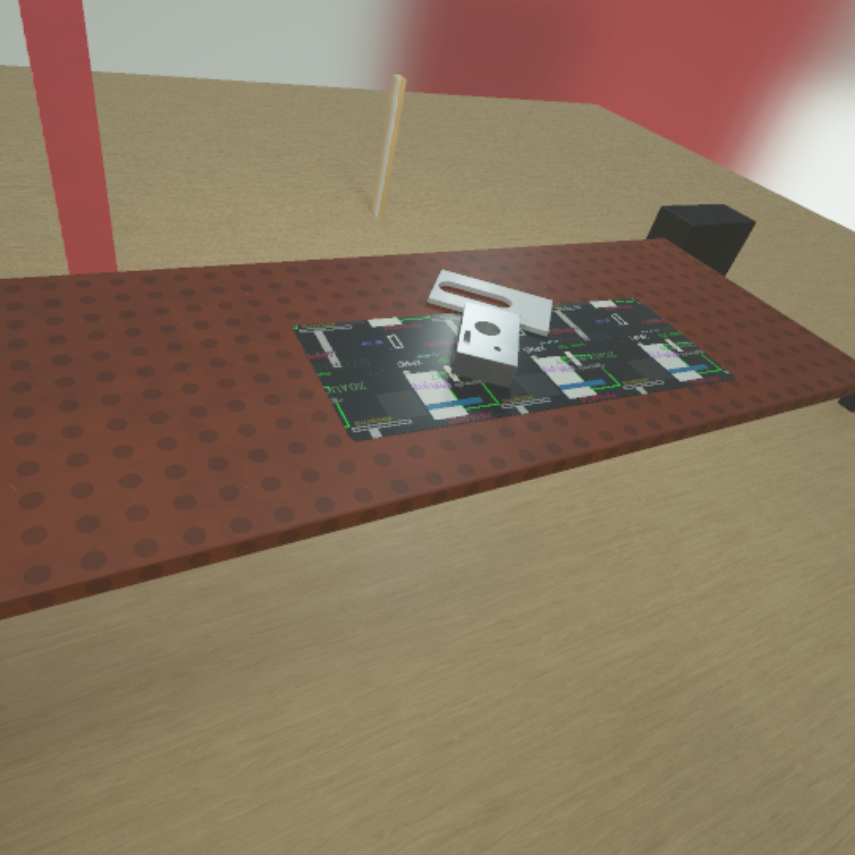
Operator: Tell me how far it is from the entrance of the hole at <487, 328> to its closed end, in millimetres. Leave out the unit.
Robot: 20
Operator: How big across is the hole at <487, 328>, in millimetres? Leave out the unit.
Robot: 41
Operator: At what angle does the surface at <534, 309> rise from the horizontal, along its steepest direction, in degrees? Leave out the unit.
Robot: 0
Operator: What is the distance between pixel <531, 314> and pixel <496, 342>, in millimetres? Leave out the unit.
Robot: 183
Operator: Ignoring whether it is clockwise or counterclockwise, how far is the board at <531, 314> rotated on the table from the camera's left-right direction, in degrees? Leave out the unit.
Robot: 12
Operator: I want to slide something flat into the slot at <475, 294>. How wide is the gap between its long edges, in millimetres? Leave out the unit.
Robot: 44
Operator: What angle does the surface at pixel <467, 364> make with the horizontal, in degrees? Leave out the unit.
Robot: 90
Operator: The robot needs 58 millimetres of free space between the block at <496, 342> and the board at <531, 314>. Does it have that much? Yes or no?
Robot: no
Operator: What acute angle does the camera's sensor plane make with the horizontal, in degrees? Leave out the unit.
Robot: 50
